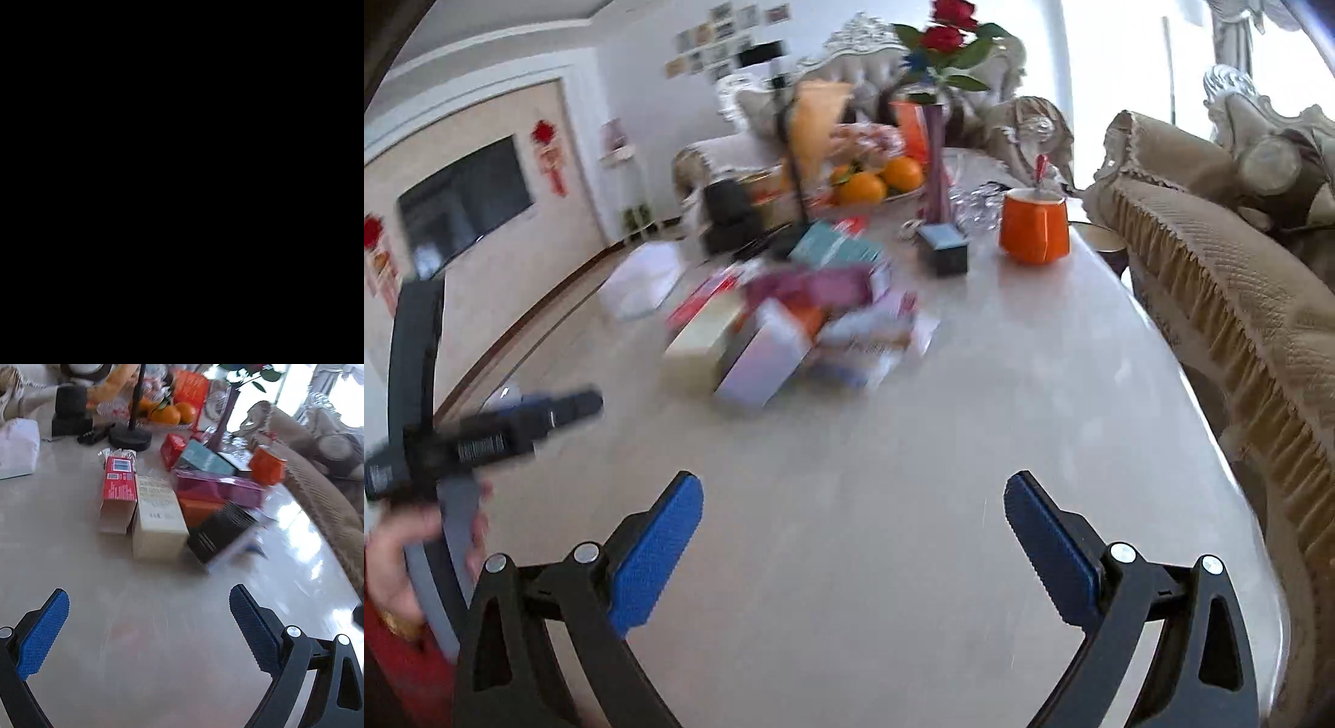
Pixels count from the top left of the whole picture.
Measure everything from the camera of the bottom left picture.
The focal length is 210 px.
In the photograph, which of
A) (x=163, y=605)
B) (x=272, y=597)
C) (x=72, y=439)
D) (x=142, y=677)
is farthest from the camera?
(x=72, y=439)

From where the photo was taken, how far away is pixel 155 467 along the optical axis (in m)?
0.364

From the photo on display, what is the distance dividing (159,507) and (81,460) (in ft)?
0.715

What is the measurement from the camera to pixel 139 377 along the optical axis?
329mm

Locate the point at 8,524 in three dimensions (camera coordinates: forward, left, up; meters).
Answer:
(0.180, 0.204, 0.024)

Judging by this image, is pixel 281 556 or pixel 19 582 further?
pixel 281 556

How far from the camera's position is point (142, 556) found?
21.0 cm

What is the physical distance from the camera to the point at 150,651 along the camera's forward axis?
0.508 feet

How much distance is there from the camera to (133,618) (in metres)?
0.170

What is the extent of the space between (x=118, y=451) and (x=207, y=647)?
0.964 feet

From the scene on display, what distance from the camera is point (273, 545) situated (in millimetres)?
312

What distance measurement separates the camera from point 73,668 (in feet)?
0.402

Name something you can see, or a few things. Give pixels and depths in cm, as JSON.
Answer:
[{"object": "glossy pale marble tabletop", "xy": [14, 552], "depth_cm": 16.3}, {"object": "thin black pole", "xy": [130, 436], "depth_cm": 39.6}]

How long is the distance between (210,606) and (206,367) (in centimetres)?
198.7

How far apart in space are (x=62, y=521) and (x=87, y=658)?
15.8 cm

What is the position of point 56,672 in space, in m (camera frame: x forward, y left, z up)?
(0.114, 0.090, -0.100)

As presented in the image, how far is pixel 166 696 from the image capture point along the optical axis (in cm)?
13.3

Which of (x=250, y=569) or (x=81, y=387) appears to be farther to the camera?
(x=81, y=387)
